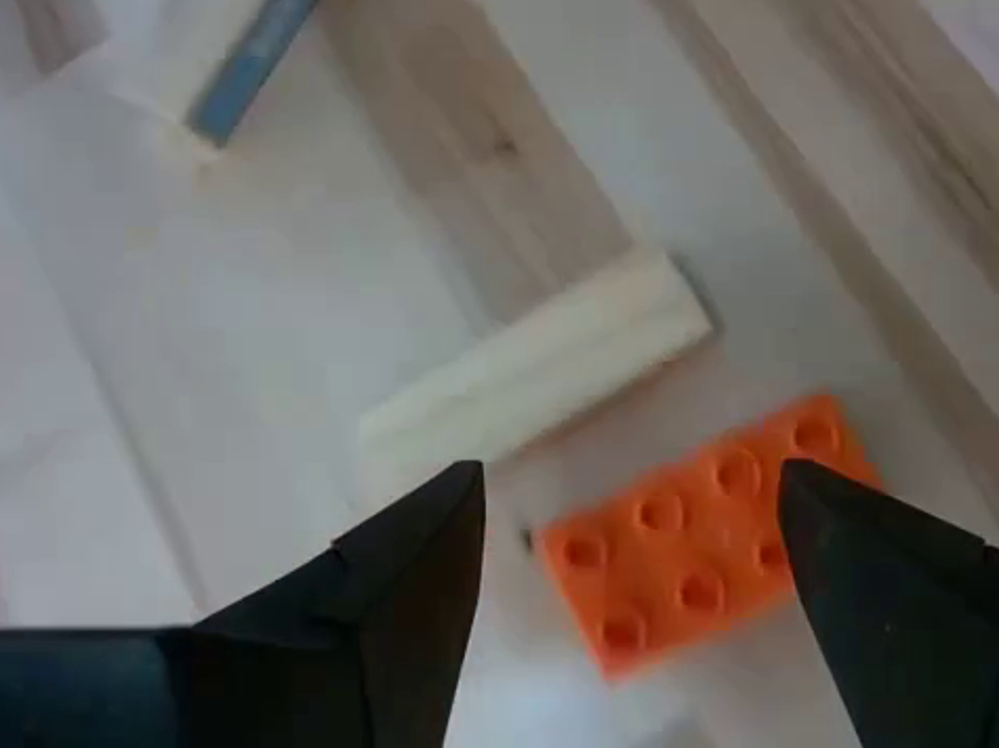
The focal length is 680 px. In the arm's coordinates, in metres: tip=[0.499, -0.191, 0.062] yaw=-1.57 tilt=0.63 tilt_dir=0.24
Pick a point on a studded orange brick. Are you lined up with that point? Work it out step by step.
Studded orange brick: at (667, 559)
Going straight down, the gripper lands at: (642, 505)
Offset right in the picture ≈ 0.004 m
Offset up in the picture ≈ -0.010 m
Picture right, in the arm's axes = (cos(yaw), sin(yaw)) = (cos(-1.57), sin(-1.57)) = (0.001, -1.000)
Picture up, in the arm's axes = (-sin(yaw), cos(yaw)) = (1.000, 0.001)
Move = offset right × picture right + offset up × picture up = 0.004 × (0.001, -1.000) + (-0.010) × (1.000, 0.001) = (-0.010, -0.004) m
Goal = tip + move = (0.499, -0.191) + (-0.010, -0.004) = (0.489, -0.195) m
Distance to move = √((-0.010)² + (-0.004)²) = 0.011 m
Lined up (within 0.02 m)? 0.011 < 0.02, so yes
